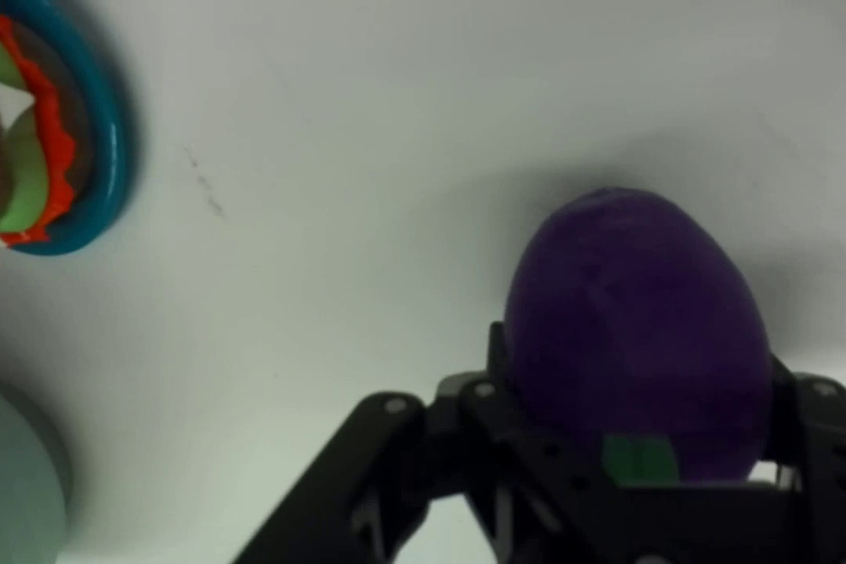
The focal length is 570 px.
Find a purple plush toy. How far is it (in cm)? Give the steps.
Location: (635, 312)
Edge pixels: (504, 336), (765, 336)
Span in pixels = 765 - 504 = 261 px
Physical span ≈ 6.0 cm
Depth = focal length × physical span / span in pixels = 570 × 6.0 / 261 = 13.1 cm
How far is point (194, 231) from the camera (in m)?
0.204
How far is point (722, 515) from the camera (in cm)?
9.0
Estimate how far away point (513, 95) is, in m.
0.165
